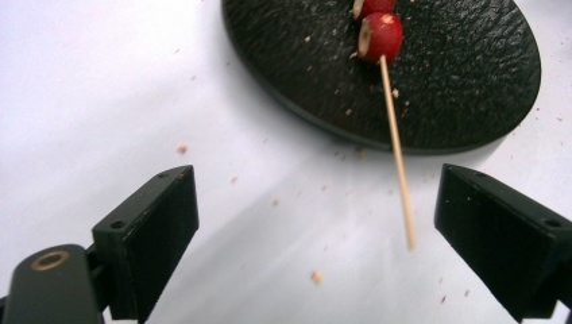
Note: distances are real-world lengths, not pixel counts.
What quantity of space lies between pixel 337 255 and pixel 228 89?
0.363 ft

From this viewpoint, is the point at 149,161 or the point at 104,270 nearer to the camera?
the point at 104,270

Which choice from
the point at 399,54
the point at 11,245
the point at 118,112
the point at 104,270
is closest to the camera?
the point at 104,270

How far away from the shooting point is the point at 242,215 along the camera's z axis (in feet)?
0.470

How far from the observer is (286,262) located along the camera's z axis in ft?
0.449

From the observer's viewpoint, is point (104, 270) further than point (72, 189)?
No

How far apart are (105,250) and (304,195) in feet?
0.336

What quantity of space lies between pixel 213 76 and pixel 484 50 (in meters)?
0.181

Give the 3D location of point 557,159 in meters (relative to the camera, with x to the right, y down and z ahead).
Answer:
(0.171, -0.001, 0.183)

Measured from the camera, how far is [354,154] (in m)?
0.166

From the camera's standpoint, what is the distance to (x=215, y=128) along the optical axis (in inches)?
6.35

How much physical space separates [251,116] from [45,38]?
132 mm

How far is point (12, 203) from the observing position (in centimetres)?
13.2

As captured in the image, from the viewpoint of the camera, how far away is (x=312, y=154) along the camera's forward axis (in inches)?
6.39

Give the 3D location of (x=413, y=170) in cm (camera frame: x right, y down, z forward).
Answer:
(7.2, 0.5, 16.6)

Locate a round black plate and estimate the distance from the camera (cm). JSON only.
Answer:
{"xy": [464, 81], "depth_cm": 18.5}

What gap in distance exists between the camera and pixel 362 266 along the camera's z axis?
0.140 m

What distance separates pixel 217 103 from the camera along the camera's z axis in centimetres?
16.8

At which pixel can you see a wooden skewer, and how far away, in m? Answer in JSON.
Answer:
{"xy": [397, 162], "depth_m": 0.150}
